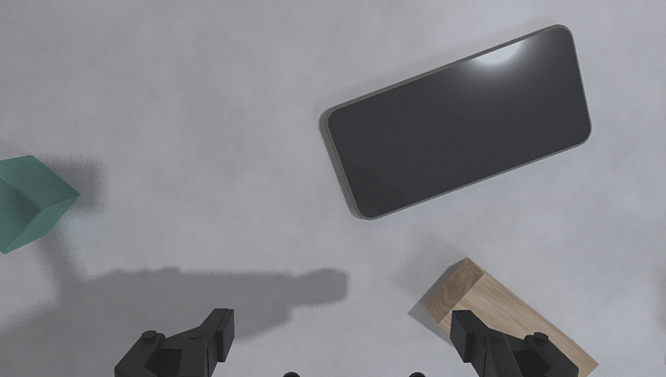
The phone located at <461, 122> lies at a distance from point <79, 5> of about 225 millimetres.
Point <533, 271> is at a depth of 263 millimetres.
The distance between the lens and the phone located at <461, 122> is 231 millimetres.
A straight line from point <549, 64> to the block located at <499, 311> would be 149 millimetres long.
